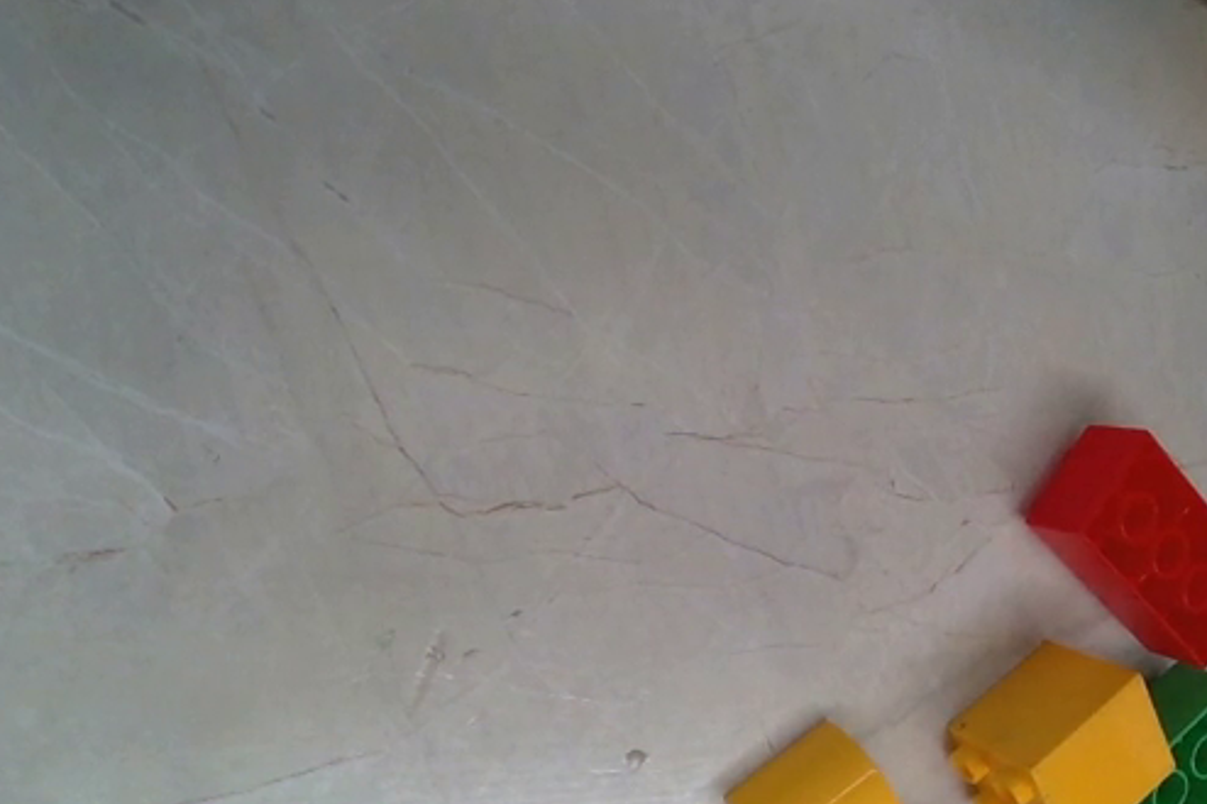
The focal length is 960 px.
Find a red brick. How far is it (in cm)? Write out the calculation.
Position in the image: (1144, 543)
Endpoints: (1096, 595), (1201, 496)
Apparent size = √((1201 − 1096)² + (595 − 496)²) = 144 px
Real size ≈ 3.6 cm
Distance = focal length × real size / apparent size = 960 × 3.6 / 144 = 24.0 cm
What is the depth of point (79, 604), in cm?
16.3
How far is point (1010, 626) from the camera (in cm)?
25.2
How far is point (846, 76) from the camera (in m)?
0.207
